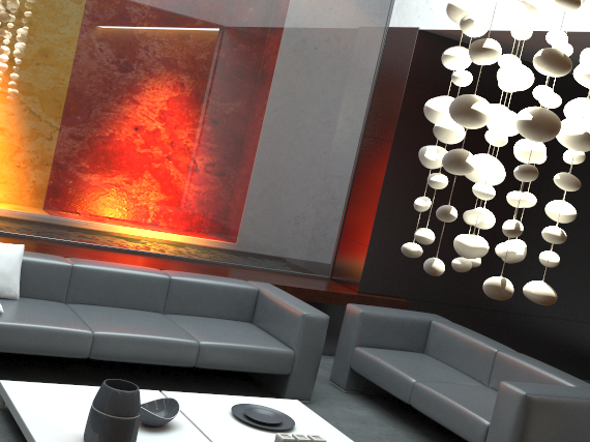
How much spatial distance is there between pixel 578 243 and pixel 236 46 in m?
4.16

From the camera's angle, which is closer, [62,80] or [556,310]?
[62,80]

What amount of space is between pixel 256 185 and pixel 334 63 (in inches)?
52.2

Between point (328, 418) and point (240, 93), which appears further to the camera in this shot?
point (240, 93)

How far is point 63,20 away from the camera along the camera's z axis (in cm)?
701

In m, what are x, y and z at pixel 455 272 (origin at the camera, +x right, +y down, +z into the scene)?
(1.51, 0.48, 8.86)

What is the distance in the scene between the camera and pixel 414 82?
8.20 metres

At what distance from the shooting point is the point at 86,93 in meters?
7.22

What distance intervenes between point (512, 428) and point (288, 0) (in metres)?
4.10

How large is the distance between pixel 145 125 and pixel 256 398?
264cm

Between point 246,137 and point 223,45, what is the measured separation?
84 cm

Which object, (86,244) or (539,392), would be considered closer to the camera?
(539,392)

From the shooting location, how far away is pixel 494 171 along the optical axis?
3540 mm

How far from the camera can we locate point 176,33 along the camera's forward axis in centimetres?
750

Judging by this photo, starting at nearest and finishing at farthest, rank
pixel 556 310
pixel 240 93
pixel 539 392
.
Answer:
pixel 539 392 < pixel 240 93 < pixel 556 310

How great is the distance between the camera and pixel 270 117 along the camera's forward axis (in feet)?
26.6

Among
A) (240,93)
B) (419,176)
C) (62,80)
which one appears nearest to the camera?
(62,80)

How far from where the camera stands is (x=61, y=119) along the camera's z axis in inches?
282

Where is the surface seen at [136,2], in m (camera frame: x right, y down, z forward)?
(-1.28, -1.77, 7.28)

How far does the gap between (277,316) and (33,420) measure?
8.09ft

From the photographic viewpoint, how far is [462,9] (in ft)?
11.7

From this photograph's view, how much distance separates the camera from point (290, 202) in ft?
27.5

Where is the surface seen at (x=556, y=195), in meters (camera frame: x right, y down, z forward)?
(2.56, -0.26, 9.31)
